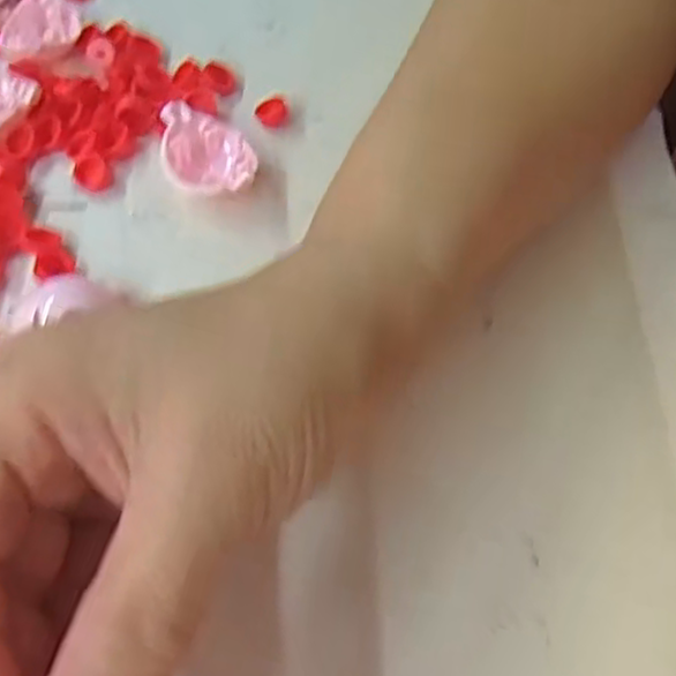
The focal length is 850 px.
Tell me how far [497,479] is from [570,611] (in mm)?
37

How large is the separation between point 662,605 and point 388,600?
71 millimetres

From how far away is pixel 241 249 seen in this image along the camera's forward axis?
278mm

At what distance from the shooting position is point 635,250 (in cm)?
26.9

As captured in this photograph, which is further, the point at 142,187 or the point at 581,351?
the point at 142,187

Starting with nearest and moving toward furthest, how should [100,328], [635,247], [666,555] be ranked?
[100,328]
[666,555]
[635,247]

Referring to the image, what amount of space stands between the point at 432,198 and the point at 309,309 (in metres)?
0.044

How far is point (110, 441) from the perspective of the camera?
6.60 inches

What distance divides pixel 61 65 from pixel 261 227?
108 mm

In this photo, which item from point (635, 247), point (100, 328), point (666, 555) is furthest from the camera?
point (635, 247)

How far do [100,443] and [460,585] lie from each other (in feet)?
0.340

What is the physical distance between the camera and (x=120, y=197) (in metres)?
0.286

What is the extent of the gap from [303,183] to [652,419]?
0.443 feet

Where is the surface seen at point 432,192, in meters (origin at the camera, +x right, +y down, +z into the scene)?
(0.022, -0.035, 0.200)

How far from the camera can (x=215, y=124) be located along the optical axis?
0.942 feet

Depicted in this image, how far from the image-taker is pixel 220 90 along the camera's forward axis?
0.310 meters

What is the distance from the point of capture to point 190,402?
0.533 ft

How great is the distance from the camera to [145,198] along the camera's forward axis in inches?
11.27

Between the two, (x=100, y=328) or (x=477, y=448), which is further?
(x=477, y=448)

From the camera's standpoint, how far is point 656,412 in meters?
0.247

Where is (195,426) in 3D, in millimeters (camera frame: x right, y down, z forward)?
(-26, 16, 161)

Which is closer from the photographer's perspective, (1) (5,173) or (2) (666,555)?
(2) (666,555)

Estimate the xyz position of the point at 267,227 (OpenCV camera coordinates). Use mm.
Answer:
(-23, -37, 281)
